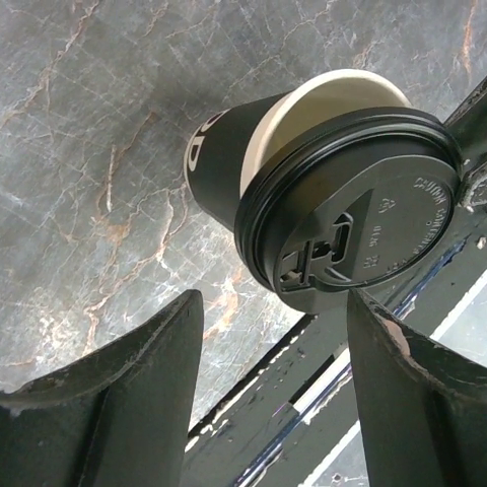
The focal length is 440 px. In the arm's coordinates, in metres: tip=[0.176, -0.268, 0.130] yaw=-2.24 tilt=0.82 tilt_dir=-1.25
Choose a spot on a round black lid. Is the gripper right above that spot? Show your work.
Round black lid: at (359, 213)
Where the gripper would land: (253, 287)
Gap right in the picture: about 0.027 m
Gap up in the picture: about 0.029 m
Picture right, in the arm's axes = (cos(yaw), sin(yaw)) = (cos(-2.24), sin(-2.24)) = (-0.620, -0.784)
Picture up, in the arm's axes = (-sin(yaw), cos(yaw)) = (0.784, -0.620)
Move = gap right * picture right + gap up * picture up = 0.027 * (-0.620, -0.784) + 0.029 * (0.784, -0.620) = (0.006, -0.039) m
Goal = tip + move = (0.176, -0.268) + (0.006, -0.039) = (0.182, -0.307) m
Length of the move = sqrt(0.006^2 + (-0.039)^2) = 0.039 m
Lined up (within 0.02 m)? 0.039 >= 0.02, so no
